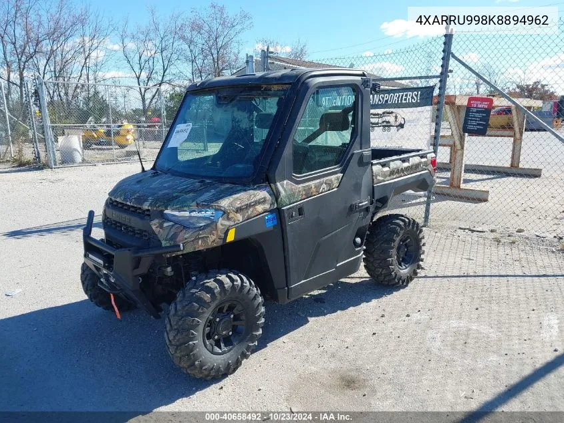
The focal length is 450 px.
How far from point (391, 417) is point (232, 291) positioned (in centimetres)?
133

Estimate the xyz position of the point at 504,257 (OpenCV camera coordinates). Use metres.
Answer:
(2.81, 0.58, 5.67)

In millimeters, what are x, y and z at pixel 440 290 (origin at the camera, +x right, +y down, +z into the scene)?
(1682, 836, 4755)

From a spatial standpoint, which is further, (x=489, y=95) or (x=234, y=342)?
(x=489, y=95)

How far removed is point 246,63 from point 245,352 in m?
5.22

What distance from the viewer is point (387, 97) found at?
6.47 metres

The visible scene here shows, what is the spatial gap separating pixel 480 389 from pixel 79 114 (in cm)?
1667

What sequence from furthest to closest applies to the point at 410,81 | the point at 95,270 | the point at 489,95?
the point at 489,95 → the point at 410,81 → the point at 95,270

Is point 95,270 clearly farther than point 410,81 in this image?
No

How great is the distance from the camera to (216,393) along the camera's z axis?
315 cm

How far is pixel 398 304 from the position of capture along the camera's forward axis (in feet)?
14.7

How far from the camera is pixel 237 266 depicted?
12.2 ft

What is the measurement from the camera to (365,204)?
13.4ft

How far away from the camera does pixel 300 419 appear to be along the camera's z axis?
2.90 m

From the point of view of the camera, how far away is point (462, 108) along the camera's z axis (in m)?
8.96

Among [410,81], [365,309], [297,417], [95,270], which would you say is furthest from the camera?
[410,81]

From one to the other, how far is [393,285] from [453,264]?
1.21 m

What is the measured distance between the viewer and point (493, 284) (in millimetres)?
4865

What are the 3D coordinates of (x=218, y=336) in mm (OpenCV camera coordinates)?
(-459, 908, 3259)

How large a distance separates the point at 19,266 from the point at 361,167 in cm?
436

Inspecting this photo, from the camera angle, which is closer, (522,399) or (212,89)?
(522,399)

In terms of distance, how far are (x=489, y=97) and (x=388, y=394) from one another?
17.0 ft

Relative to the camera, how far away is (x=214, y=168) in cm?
364
